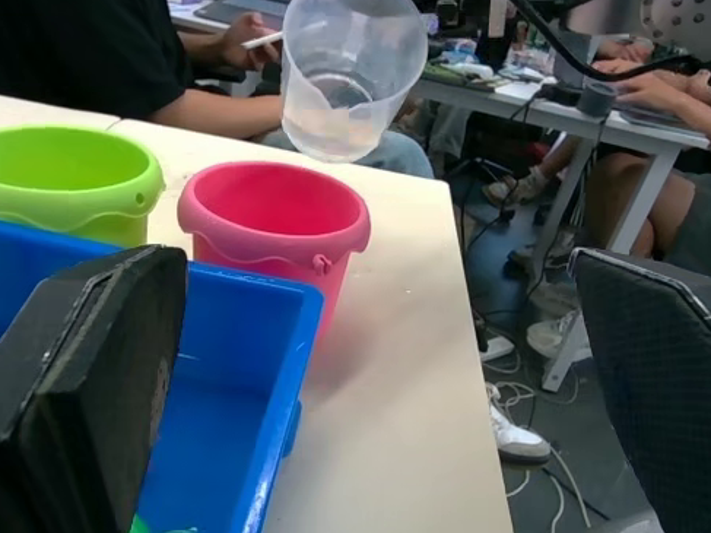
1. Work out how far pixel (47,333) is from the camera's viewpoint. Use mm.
62 mm
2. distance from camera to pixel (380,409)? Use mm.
330 mm
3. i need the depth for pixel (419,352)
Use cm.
38.2 cm
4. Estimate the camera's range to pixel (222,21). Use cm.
110.8 cm
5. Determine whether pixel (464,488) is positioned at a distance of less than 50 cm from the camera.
yes
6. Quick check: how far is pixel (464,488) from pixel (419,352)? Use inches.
4.3 in
